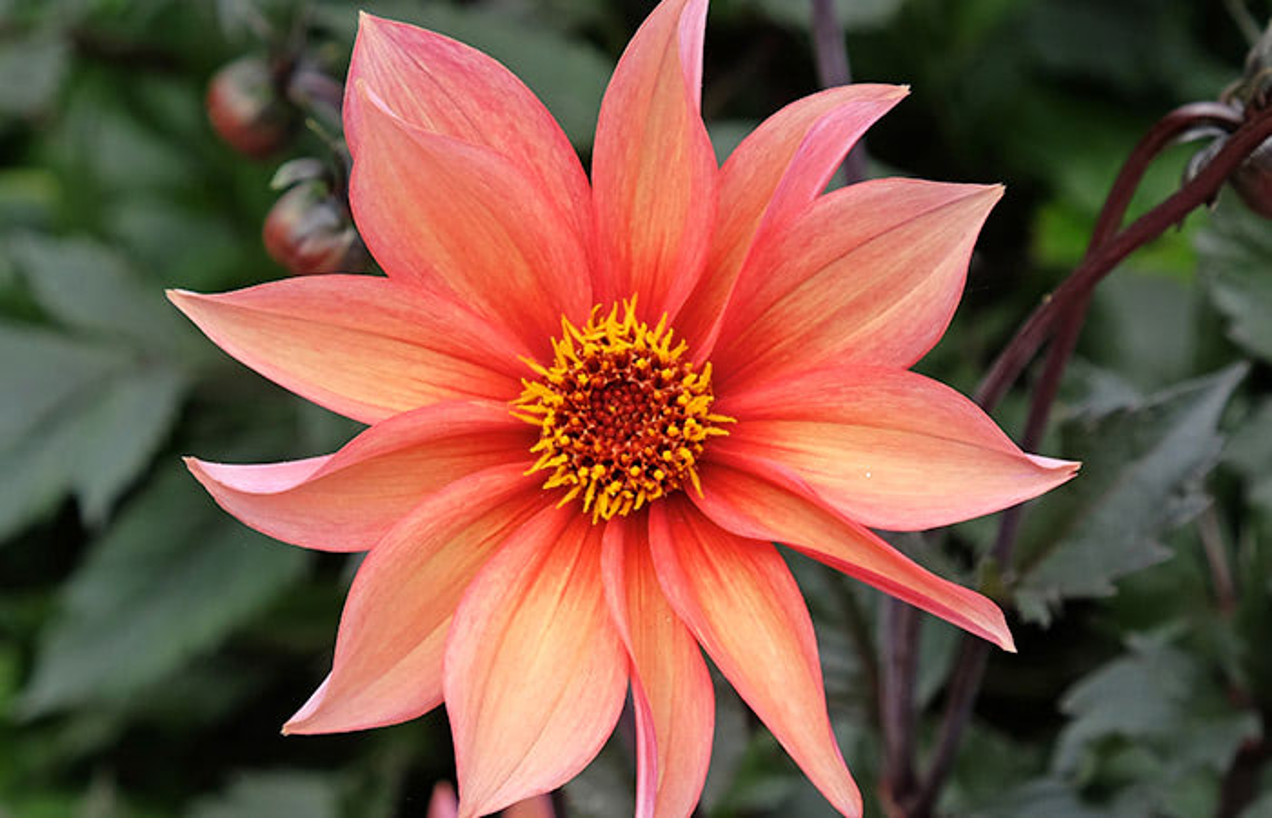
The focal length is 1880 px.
- The orange disc floret less wide than 1 centimetre? Yes or no?
= no
- What's your best estimate of how long the orange petal @ (885,446) is, in cm? Just the number.
= 3.6
- How wide is the orange petal @ (885,446), for grasping purposes, in cm? Just the number.
= 1.6
